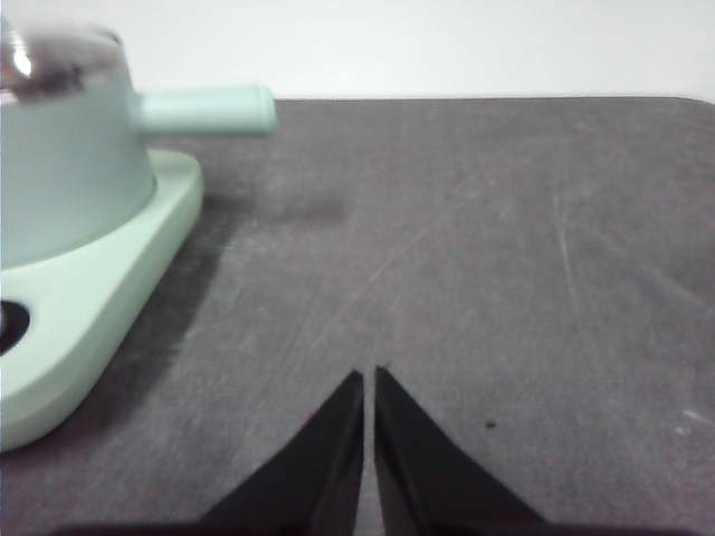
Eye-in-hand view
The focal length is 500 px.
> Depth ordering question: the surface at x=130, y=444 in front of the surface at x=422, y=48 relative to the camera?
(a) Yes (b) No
(a)
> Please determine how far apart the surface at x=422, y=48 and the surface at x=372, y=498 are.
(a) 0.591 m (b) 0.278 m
(a)
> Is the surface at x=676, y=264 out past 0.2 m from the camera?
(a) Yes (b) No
(a)
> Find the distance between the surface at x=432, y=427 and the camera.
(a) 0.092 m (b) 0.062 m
(a)
